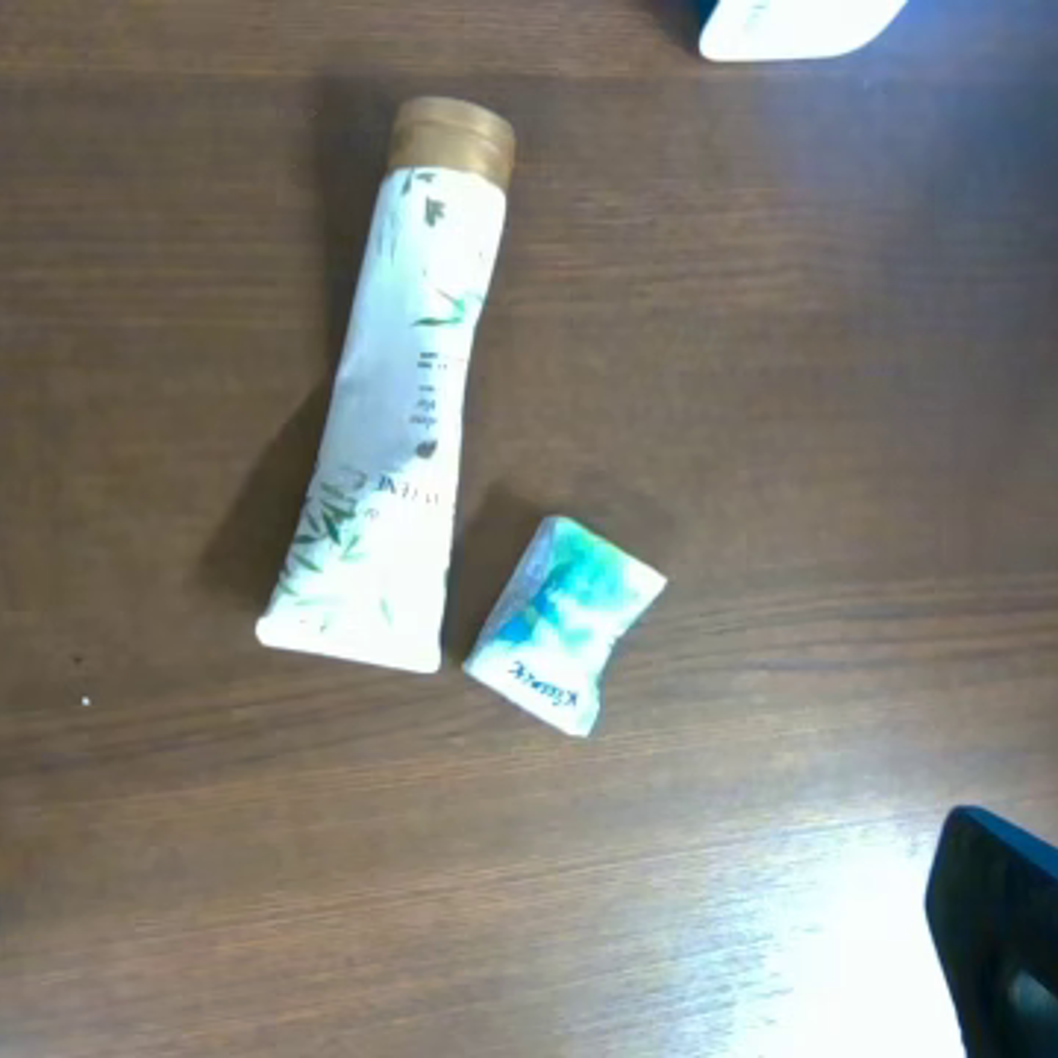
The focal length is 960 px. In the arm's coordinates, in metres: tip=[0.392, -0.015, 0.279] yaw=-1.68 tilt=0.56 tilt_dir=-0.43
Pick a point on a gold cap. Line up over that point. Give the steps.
Gold cap: pixel (448, 133)
Going straight down, the gripper lands at: (320, 668)
Offset right in the picture ~ 0.039 m
Offset up in the picture ~ 0.198 m
Picture right, in the arm's axes = (cos(yaw), sin(yaw)) = (cos(-1.68), sin(-1.68)) = (-0.109, -0.994)
Picture up, in the arm's axes = (-sin(yaw), cos(yaw)) = (0.994, -0.109)
Move = offset right * picture right + offset up * picture up = 0.039 * (-0.109, -0.994) + 0.198 * (0.994, -0.109) = (0.193, -0.060) m
New position = tip + move = (0.392, -0.015) + (0.193, -0.060) = (0.585, -0.075) m
Length of the move = sqrt(0.193**2 + (-0.060)**2) = 0.202 m
Lined up to begin with (within 0.02 m)? 0.202 >= 0.02, so no
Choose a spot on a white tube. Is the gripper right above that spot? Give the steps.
White tube: pixel (357, 606)
Going straight down, the gripper lands at: (320, 668)
Offset right in the picture ~ 0.011 m
Offset up in the picture ~ 0.024 m
Picture right, in the arm's axes = (cos(yaw), sin(yaw)) = (cos(-1.68), sin(-1.68)) = (-0.109, -0.994)
Picture up, in the arm's axes = (-sin(yaw), cos(yaw)) = (0.994, -0.109)
Move = offset right * picture right + offset up * picture up = 0.011 * (-0.109, -0.994) + 0.024 * (0.994, -0.109) = (0.023, -0.014) m
New position = tip + move = (0.392, -0.015) + (0.023, -0.014) = (0.415, -0.029) m
Length of the move = sqrt(0.023**2 + (-0.014)**2) = 0.027 m
Lined up (within 0.02 m)? 0.027 >= 0.02, so no
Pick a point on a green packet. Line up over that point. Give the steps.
Green packet: pixel (577, 592)
Going straight down, the gripper lands at: (320, 668)
Offset right in the picture ~ 0.094 m
Offset up in the picture ~ 0.031 m
Picture right, in the arm's axes = (cos(yaw), sin(yaw)) = (cos(-1.68), sin(-1.68)) = (-0.109, -0.994)
Picture up, in the arm's axes = (-sin(yaw), cos(yaw)) = (0.994, -0.109)
Move = offset right * picture right + offset up * picture up = 0.094 * (-0.109, -0.994) + 0.031 * (0.994, -0.109) = (0.021, -0.097) m
New position = tip + move = (0.392, -0.015) + (0.021, -0.097) = (0.413, -0.112) m
Length of the move = sqrt(0.021**2 + (-0.097)**2) = 0.099 m
Lined up to begin with (within 0.02 m)? 0.099 >= 0.02, so no
